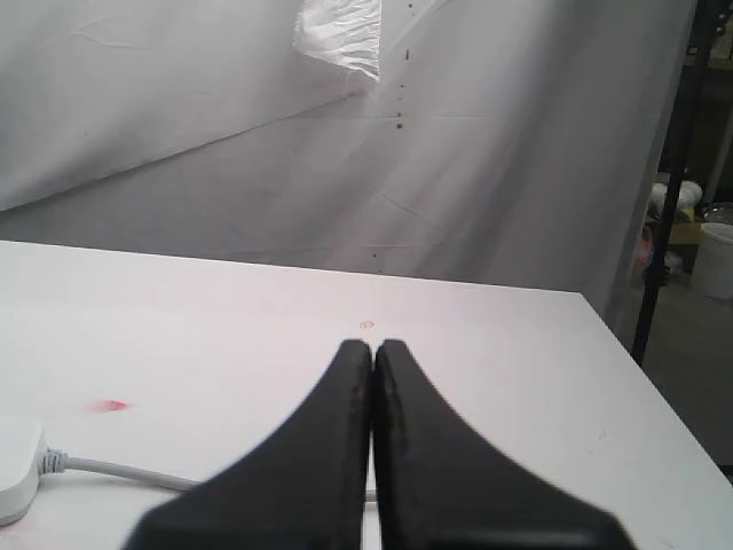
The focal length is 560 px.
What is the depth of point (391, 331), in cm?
58.6
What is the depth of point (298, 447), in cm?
7.4
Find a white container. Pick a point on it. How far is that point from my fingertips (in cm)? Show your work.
Where the fingertips would meet: at (372, 409), depth ≈ 12.0 cm
White container: at (716, 258), depth ≈ 245.6 cm
Ahead = object depth − fingertip depth = 245.6 − 12.0 = 233.6 cm
Right of the fingertips ≈ 151.0 cm
Down from the fingertips ≈ -0.1 cm
Straight-line distance = √(ahead² + right² + down²) = √(233.6² + 151.0² + (-0.1)²) = 278.2 cm
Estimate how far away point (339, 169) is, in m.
1.017
